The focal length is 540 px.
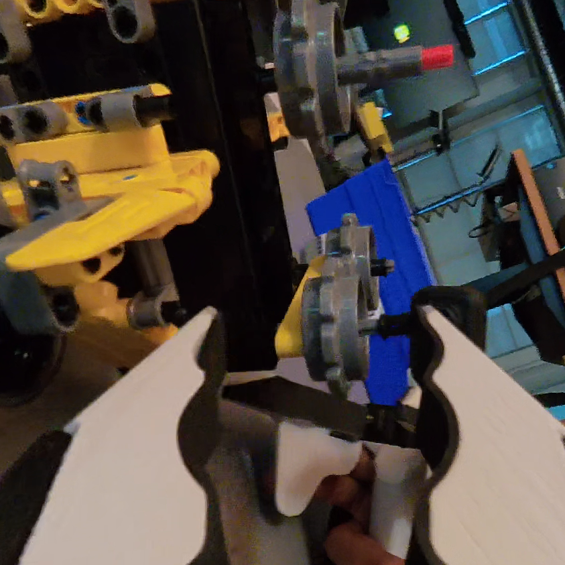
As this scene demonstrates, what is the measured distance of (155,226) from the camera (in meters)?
0.121

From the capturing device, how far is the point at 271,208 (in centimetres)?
16.0

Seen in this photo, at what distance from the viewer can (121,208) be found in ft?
0.383

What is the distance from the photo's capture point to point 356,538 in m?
0.256

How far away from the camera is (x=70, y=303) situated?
110 millimetres

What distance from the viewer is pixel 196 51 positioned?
14.1 centimetres

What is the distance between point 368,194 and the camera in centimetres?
59.8

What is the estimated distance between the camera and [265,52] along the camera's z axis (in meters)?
0.163

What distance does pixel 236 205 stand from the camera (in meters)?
0.148

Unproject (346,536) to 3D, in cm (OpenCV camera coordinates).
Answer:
(3.3, 13.2, 25.9)
